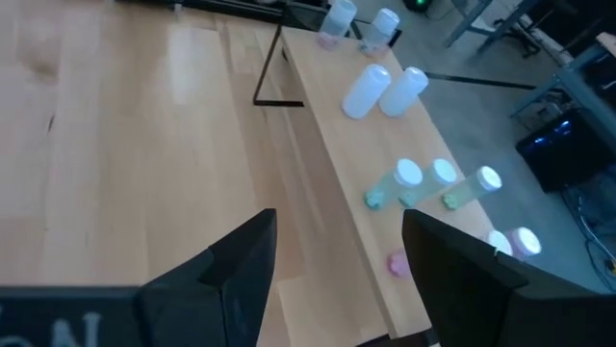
(1) Image-space vertical direction needed to move the white bottle seen at 400,94 onto the small whitish medicine bottle seen at 402,177: up or down?
Solution: Down.
(2) In the photo, do the fingertips sit to the right or to the left of the small whitish medicine bottle seen at 402,177?
Solution: Left.
(3) Which sideways direction, as seen in the image, moves the gripper away from the white bottle seen at 400,94?
Solution: Left.
